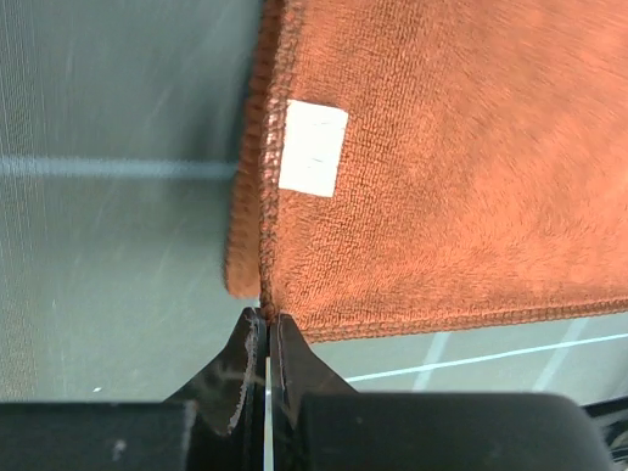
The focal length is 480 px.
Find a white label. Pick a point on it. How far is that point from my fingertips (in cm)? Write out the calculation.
Where the fingertips would meet: at (267, 321), depth ≈ 14.9 cm
White label: at (314, 125), depth ≈ 13.6 cm
Forward = object depth − fingertip depth = 13.6 − 14.9 = -1.3 cm
Right of the fingertips ≈ 1.4 cm
Down from the fingertips ≈ -5.7 cm
Straight-line distance = √(forward² + right² + down²) = √((-1.3)² + 1.4² + (-5.7)²) = 6.0 cm
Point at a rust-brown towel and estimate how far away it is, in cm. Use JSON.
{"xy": [500, 196], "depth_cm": 17.4}
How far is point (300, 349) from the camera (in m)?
0.11
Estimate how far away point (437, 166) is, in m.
0.16
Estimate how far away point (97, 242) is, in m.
0.15
